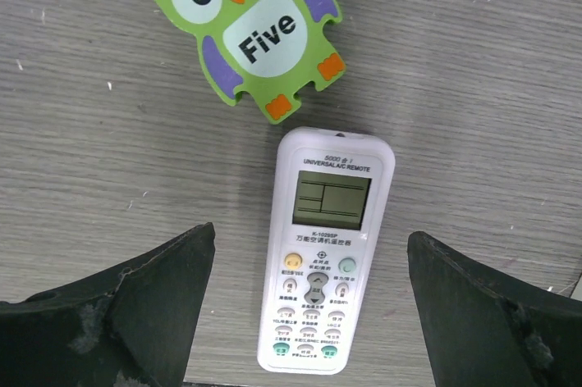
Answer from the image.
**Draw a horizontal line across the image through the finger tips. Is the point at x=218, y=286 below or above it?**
Below.

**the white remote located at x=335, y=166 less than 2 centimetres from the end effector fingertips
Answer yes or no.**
No.

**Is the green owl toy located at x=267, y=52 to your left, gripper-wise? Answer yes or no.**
Yes.

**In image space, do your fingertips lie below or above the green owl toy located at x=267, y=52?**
Below.

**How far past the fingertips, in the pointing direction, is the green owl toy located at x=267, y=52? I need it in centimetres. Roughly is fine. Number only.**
4

